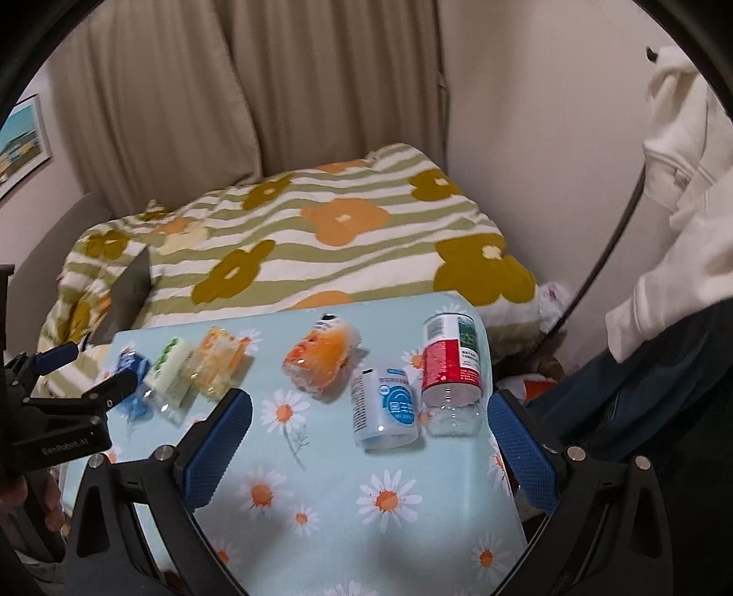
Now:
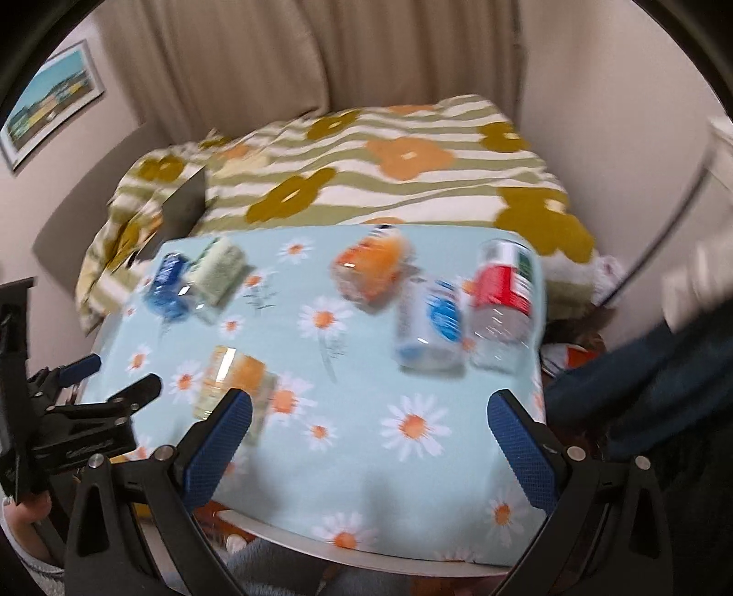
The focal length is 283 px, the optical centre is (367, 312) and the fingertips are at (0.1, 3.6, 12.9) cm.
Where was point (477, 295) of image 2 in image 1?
[425, 373]
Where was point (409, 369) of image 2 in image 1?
[372, 450]
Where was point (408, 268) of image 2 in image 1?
[356, 352]
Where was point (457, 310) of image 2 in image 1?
[409, 392]
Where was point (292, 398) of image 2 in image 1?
[269, 491]
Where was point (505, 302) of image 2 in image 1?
[453, 377]
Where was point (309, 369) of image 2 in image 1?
[279, 462]
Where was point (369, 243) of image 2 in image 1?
[315, 337]
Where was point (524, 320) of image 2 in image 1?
[473, 390]
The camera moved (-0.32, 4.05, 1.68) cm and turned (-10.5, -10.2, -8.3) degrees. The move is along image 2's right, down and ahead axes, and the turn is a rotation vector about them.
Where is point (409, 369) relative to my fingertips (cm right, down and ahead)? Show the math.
In image 1: (372, 450)
Lens distortion: too large to triangulate
Depth by eye ≈ 27.9 cm
Right of the camera ≈ 4.2 cm
Down from the camera ≈ 5.8 cm
From the fingertips = (right, down, depth) − fingertips = (4.2, 5.8, 27.9) − (0.1, 3.6, 12.9) = (4.1, 2.2, 15.0) cm
Between the fingers? no
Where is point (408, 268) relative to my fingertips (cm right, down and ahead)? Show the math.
In image 1: (356, 352)
Lens distortion: small
With the camera's turn undone = (356, 352) rotated by (10.5, 10.2, 8.3) degrees = (405, 302)
Parallax in y = 302 − 268 = 34 px
Pixels from centre = 302 − 312 = -10 px
Depth = (focal length × move down − pixels from centre × move ahead) / parallax = (283 × 4.05 − (-10) × 1.68) / 34 = (1146.15 − (-16.8)) / 34 = 1162.95 / 34 = 34.2 cm
Right of the camera = (x − centre x) × depth / focal length = (408 − 367) × 34.2 / 283 = 5.0 cm
Down from the camera = (y − centre y) × depth / focal length = (268 − 312) × 34.2 / 283 = -5.3 cm
From the fingertips = (right, down, depth) − fingertips = (5.0, -5.3, 34.2) − (0.1, 3.6, 12.9) = (4.9, -8.9, 21.3) cm
Between the fingers? no
